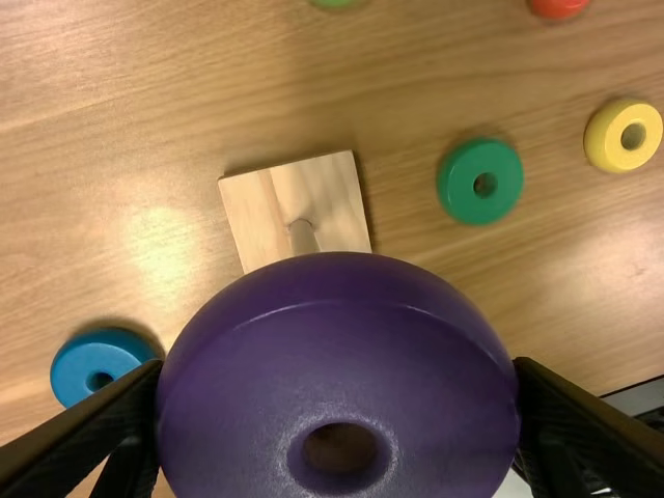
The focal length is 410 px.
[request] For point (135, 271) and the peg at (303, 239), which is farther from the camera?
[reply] point (135, 271)
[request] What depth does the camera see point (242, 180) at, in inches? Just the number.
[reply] 9.6
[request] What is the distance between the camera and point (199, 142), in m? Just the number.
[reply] 0.250
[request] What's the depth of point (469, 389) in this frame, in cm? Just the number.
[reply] 7.4
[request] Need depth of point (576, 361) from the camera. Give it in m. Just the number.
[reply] 0.350
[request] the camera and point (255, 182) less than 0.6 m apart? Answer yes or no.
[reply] yes
